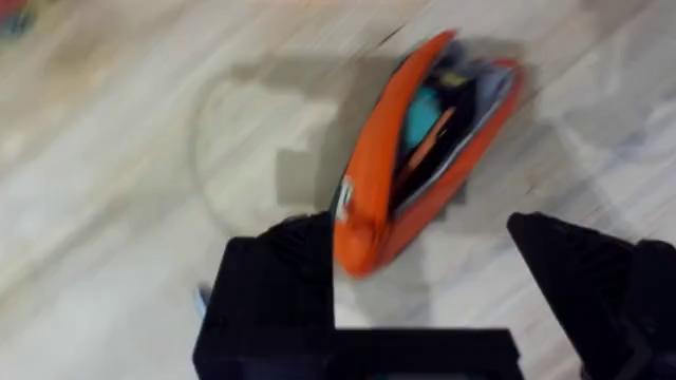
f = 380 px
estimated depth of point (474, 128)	30.8 cm
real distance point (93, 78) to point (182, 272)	20.3 cm
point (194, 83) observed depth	36.2 cm
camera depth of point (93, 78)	35.7 cm
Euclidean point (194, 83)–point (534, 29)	32.9 cm
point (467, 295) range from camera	41.3 cm
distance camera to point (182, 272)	39.2 cm
